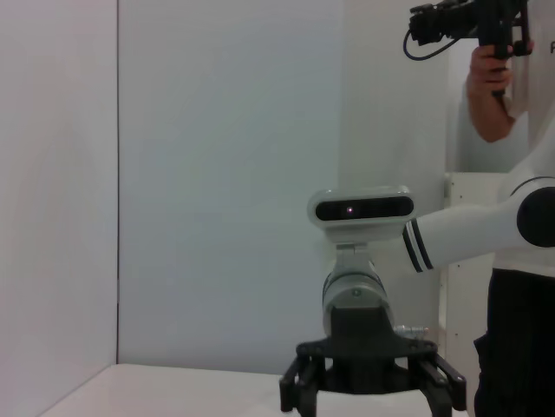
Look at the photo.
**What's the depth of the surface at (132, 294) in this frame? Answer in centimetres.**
93.8

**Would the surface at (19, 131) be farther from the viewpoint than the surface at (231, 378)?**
No

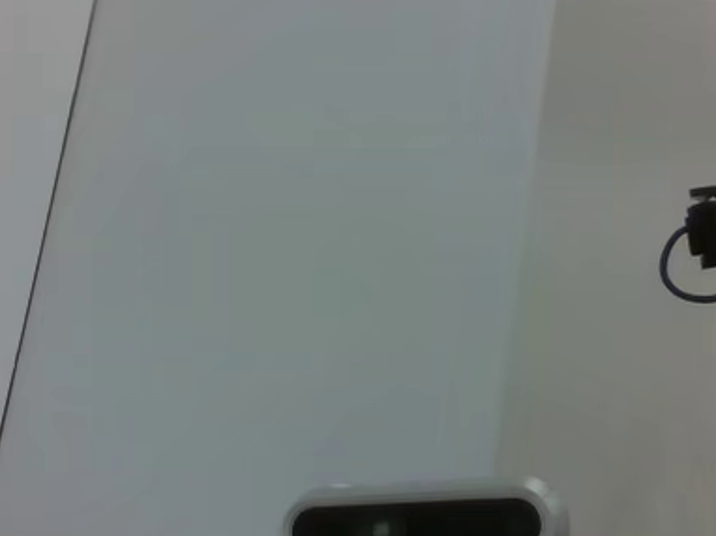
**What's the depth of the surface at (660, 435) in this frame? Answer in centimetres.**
192.0

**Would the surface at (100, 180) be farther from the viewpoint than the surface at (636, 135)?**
No

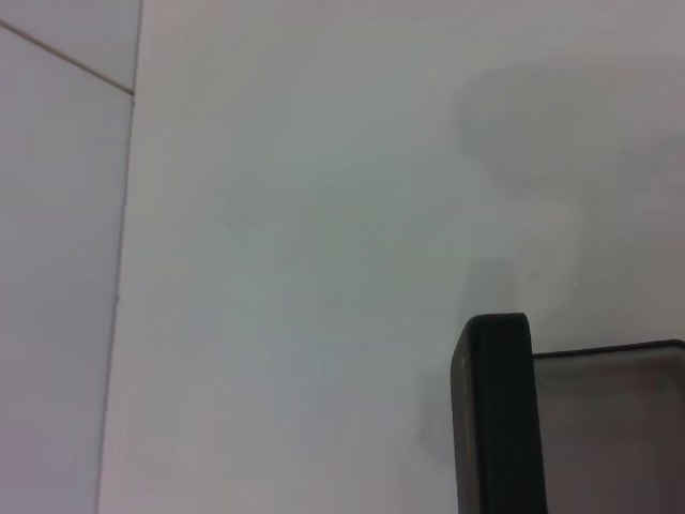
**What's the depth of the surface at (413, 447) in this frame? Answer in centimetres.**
27.6

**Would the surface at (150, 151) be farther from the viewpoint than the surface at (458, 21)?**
Yes

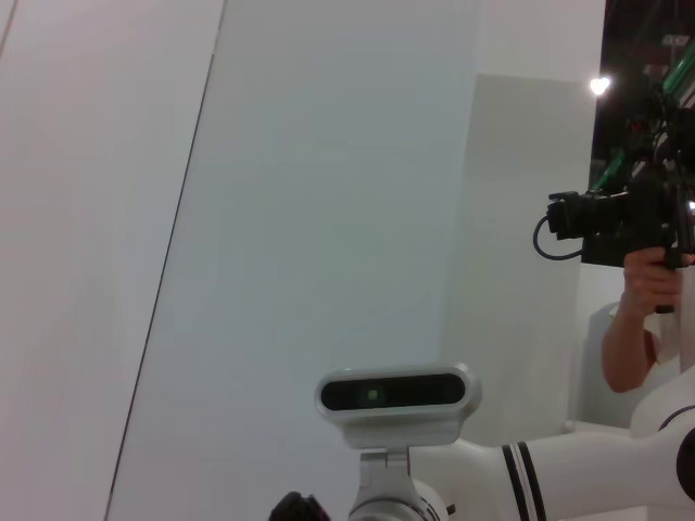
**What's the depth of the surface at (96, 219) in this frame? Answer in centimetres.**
74.4

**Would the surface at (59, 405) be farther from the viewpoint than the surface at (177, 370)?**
No

